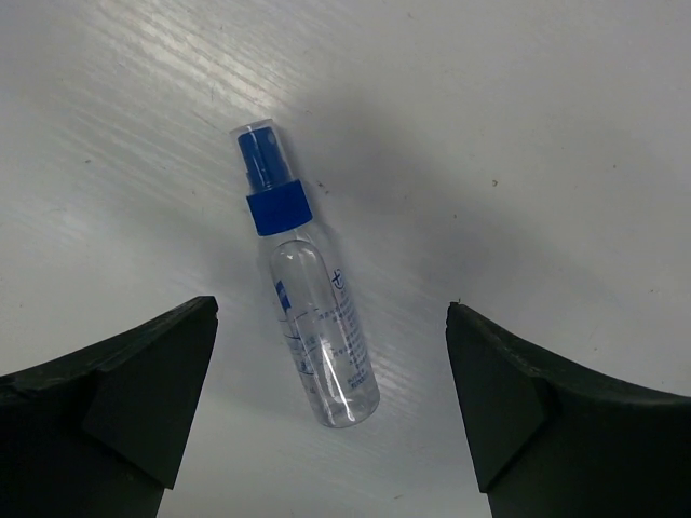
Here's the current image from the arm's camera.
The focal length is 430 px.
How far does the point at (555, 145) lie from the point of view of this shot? 18.8 centimeters
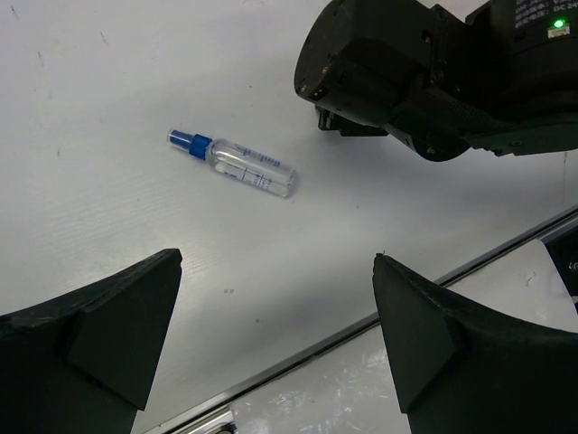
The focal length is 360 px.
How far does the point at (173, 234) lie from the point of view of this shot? 34.4 centimeters
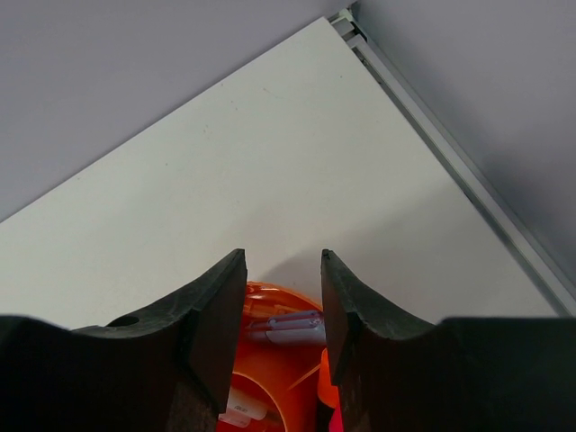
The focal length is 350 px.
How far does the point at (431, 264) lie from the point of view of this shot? 27.3 centimeters
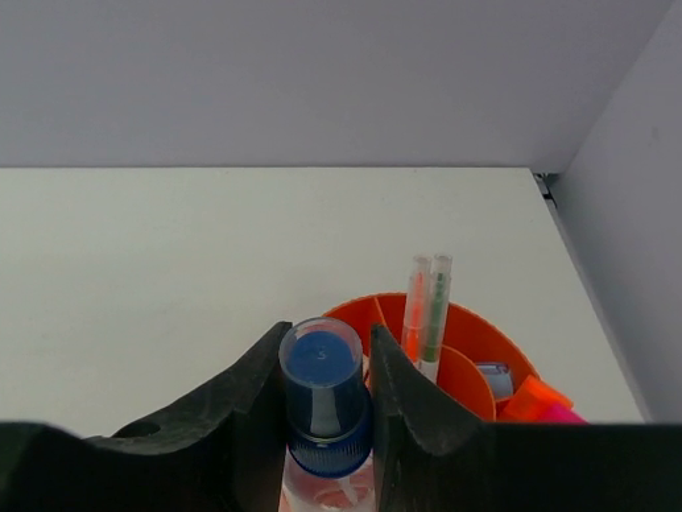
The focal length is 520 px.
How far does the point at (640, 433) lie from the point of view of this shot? 3.3 centimeters
